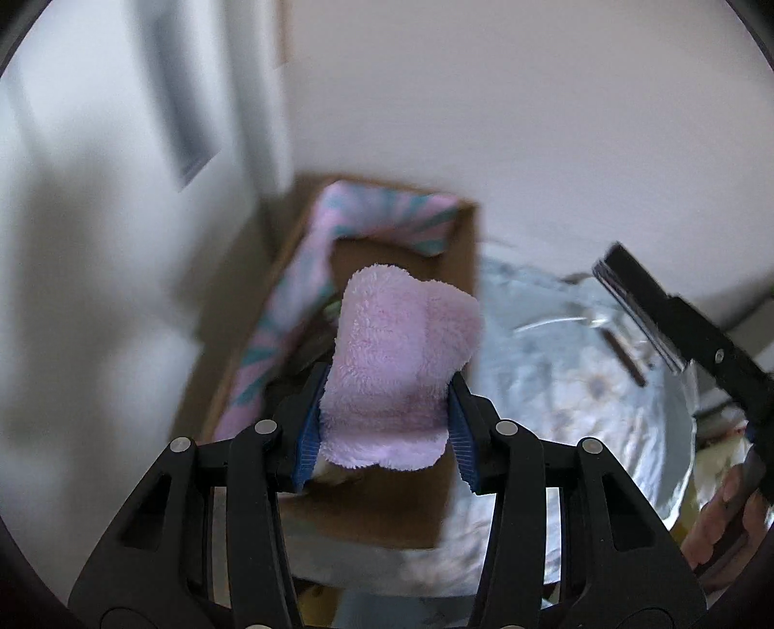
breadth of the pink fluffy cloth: 4.3 centimetres.
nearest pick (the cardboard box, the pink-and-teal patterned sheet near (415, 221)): The cardboard box.
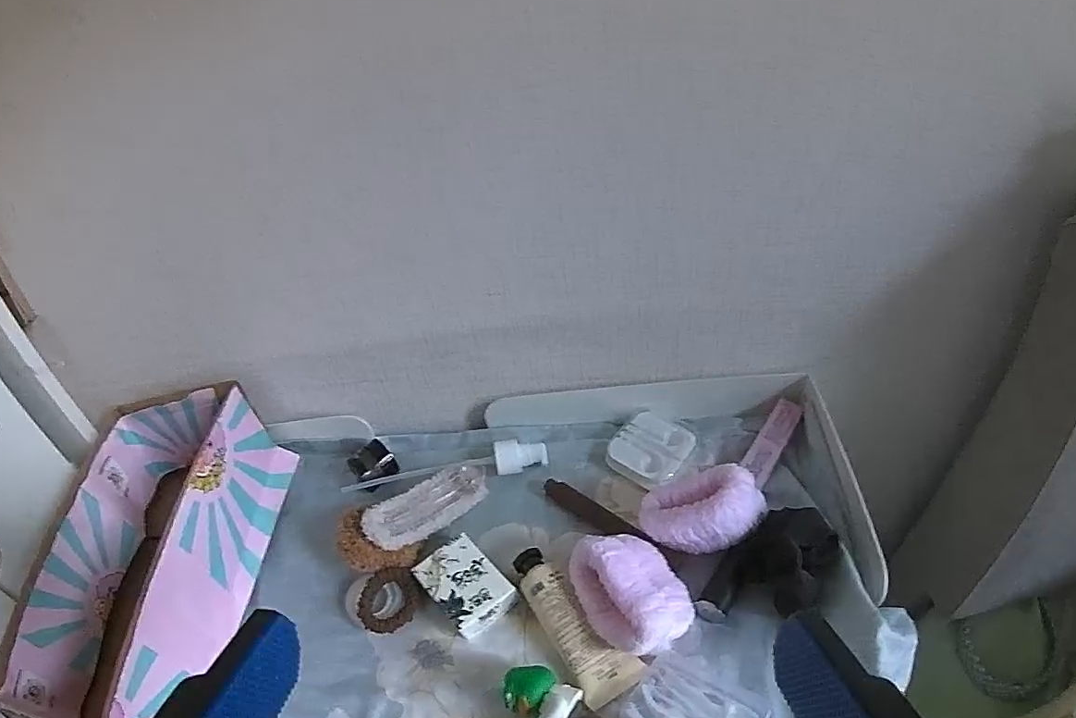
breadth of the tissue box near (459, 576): 4.4 centimetres.
